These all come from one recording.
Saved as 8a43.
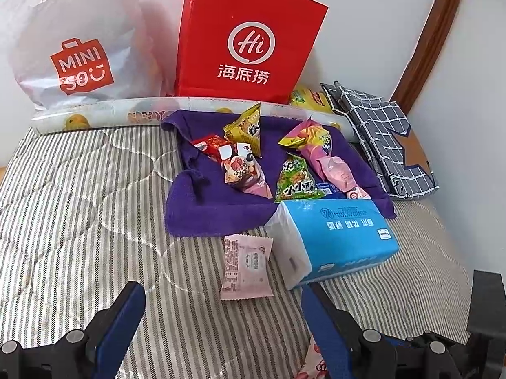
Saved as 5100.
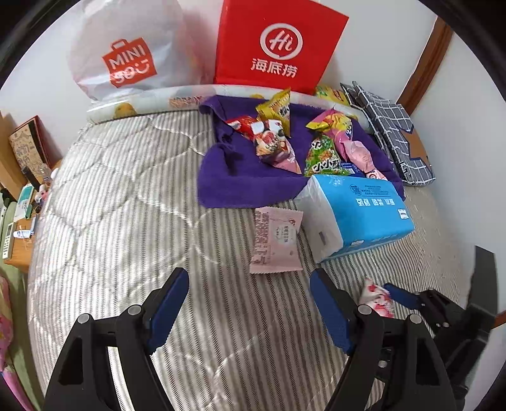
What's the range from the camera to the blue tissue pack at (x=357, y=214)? approximately 7.1 inches
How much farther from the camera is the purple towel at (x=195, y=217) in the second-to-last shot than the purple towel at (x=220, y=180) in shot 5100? 2.7 inches
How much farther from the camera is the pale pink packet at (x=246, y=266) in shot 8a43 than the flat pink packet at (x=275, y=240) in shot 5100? 2.3 inches
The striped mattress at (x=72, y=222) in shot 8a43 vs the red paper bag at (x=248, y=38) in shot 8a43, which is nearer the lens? the striped mattress
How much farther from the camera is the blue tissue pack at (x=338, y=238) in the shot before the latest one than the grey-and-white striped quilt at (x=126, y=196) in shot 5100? 1.6 inches
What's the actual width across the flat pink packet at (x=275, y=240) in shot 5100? approximately 1.7 inches
